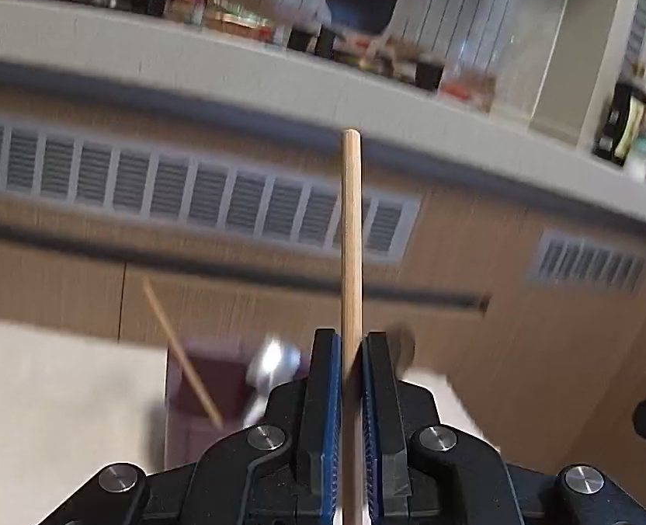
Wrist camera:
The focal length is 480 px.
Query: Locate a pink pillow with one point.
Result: Not in this picture
